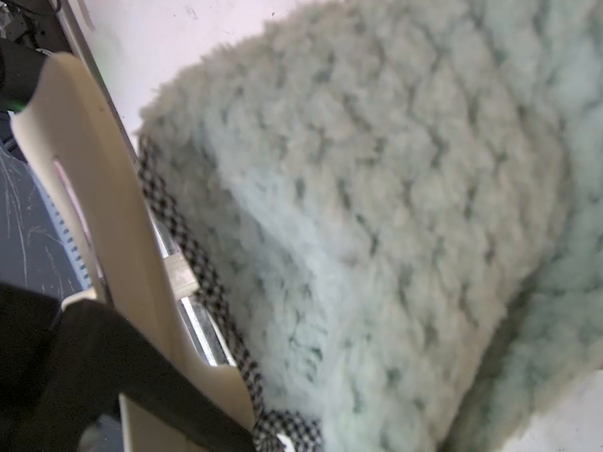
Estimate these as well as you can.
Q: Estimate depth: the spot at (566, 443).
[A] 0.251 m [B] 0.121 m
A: [A] 0.251 m
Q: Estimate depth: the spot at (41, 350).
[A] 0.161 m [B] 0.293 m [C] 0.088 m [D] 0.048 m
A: [C] 0.088 m
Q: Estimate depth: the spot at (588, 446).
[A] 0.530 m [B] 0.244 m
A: [B] 0.244 m
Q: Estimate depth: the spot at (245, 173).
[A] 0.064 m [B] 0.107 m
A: [A] 0.064 m
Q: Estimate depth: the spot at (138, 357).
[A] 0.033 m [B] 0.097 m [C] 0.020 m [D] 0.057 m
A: [B] 0.097 m
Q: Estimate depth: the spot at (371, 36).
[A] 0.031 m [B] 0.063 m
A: [B] 0.063 m
